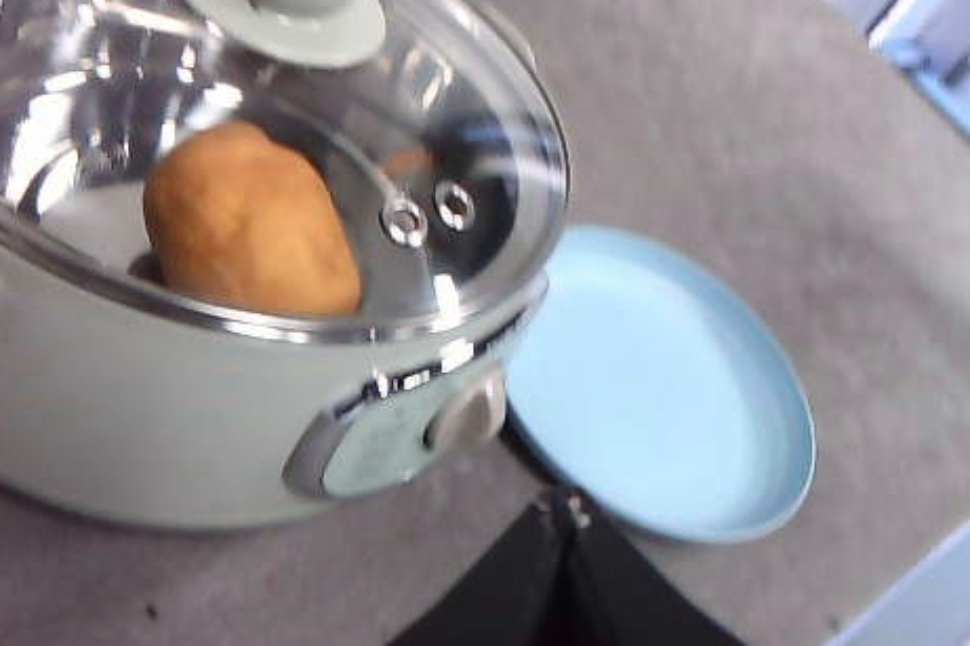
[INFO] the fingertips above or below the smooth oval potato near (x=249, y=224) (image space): below
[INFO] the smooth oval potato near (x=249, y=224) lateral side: left
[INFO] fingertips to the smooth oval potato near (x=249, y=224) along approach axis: 20.7 cm
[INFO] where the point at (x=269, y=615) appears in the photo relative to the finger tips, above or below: below
